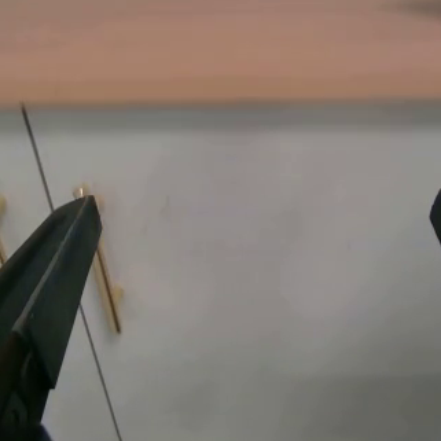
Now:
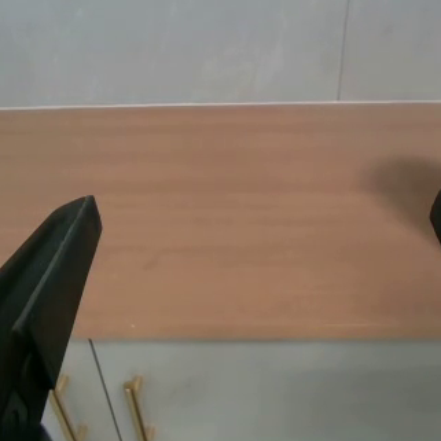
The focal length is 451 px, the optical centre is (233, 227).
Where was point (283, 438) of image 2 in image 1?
[296, 300]
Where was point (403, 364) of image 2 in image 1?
out of view
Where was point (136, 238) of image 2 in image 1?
[104, 34]
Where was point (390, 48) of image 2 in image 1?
out of view
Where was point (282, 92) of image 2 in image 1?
out of view
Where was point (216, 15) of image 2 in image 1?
out of view
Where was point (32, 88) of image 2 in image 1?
out of view
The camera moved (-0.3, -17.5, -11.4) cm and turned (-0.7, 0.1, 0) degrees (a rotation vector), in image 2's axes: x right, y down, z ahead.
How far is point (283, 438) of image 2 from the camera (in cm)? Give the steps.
In image 1: (296, 300)
Lens distortion: small
Corrected for the turn = (296, 300) rotated by (0.7, -0.1, 0) degrees = (295, 294)
Disparity in y = 294 - 438 = -144 px
Pixels from centre = 294 - 227 = 67 px
Depth = (focal length × move down - pixels from centre × move ahead) / disparity = (451 × (-17.5) - 67 × (-11.4)) / (-144) = (-7892.5 - (-763.8)) / (-144) = -7128.7 / (-144) = 49.5 cm
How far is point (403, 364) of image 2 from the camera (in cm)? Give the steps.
In image 1: out of view, so can't triangulate
Estimated depth ≈ 40.6 cm
